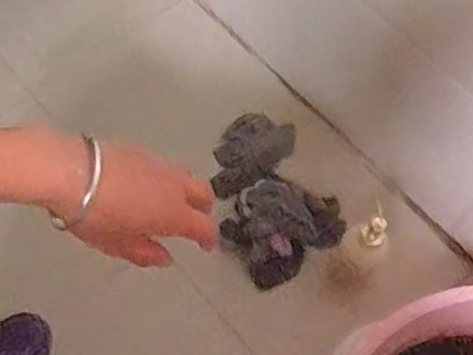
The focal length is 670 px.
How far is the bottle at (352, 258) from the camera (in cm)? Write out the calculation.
Edge pixels: (387, 218), (329, 292)
Actual size ≈ 11.3 cm
Apparent size = √((387 - 329)² + (292 - 218)²) = 94 px
Depth = focal length × actual size / apparent size = 670 × 11.3 / 94 = 80.5 cm
